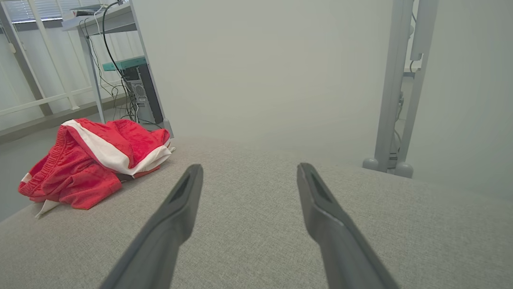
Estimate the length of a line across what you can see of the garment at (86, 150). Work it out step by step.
True span ≈ 13.6 cm
Opposite edges: (69, 120), (112, 193)
Span in pixels = √((112 - 69)² + (193 - 120)²) = 85 px
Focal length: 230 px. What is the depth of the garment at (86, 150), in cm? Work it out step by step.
Distance = focal length · true span / span in pixels = 230 · 13.6 / 85 = 36.8 cm
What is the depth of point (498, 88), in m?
0.426
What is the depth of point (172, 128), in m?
1.209
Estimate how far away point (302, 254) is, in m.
0.233
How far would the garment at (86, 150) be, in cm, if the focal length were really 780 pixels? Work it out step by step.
Distance = focal length · true span / span in pixels = 780 · 13.6 / 85 = 124.8 cm
